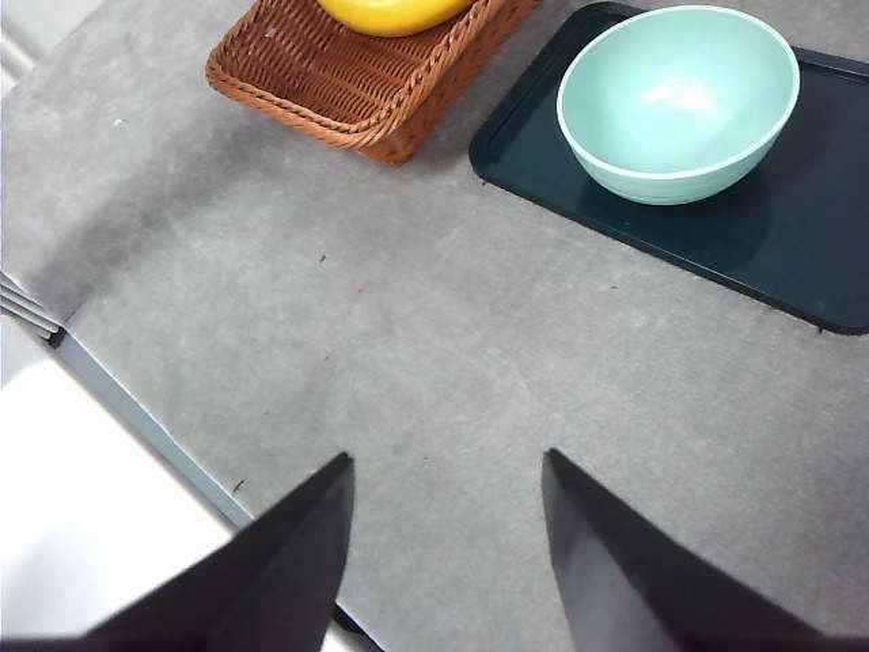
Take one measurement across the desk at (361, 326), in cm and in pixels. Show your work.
True size ≈ 49.5 cm
Edges: (71, 326), (812, 326)
Size in the image = 812 - 71 = 741 px
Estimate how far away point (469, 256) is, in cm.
39.0
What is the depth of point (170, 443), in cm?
39.8
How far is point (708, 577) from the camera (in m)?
0.077
